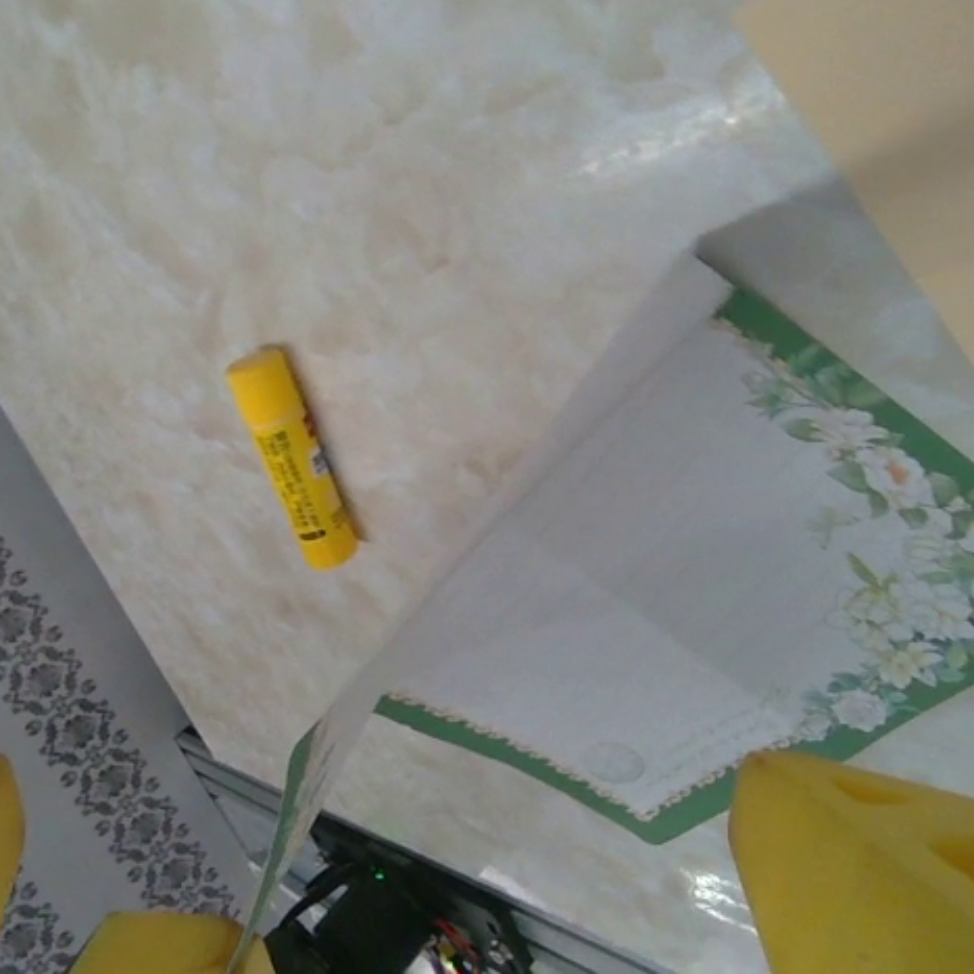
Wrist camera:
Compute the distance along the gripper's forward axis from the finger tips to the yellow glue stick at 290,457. around 9.5 in
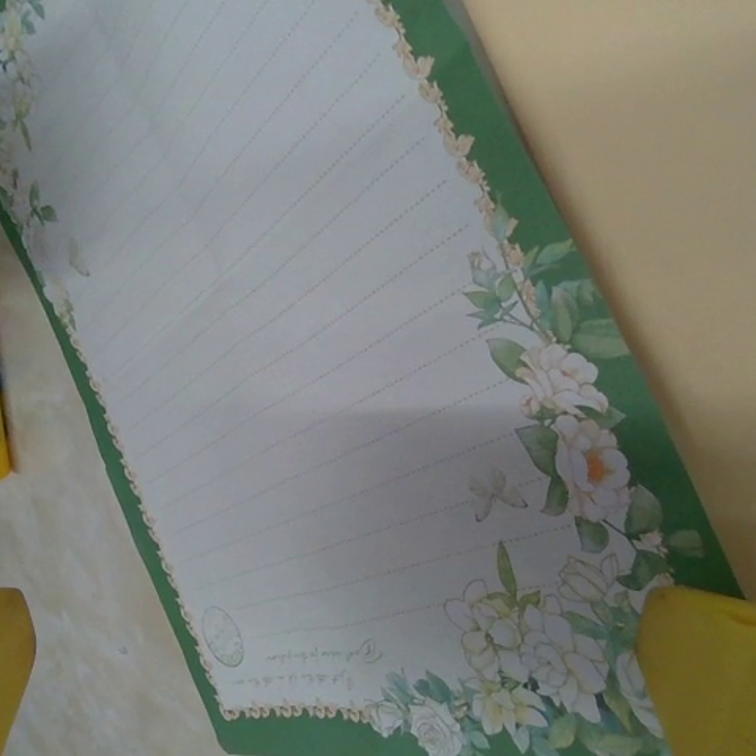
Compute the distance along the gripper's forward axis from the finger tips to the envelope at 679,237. around 1.0 in
